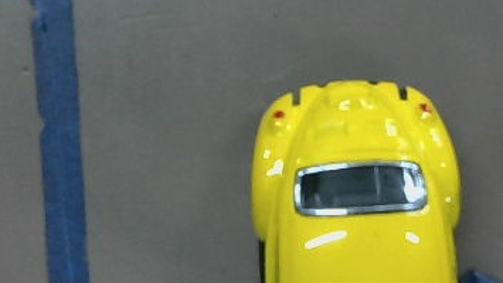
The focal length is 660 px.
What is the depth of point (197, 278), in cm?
16.7
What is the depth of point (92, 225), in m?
0.17
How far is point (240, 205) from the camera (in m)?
0.17
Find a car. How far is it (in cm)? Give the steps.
Location: (354, 159)
Edges: (263, 262), (454, 258)
Size in the image = √((454 − 263)² + (262 − 258)²) = 191 px
Physical size ≈ 4.0 cm
Distance from the camera = focal length × physical size ÷ size in the image = 660 × 4.0 ÷ 191 = 13.8 cm
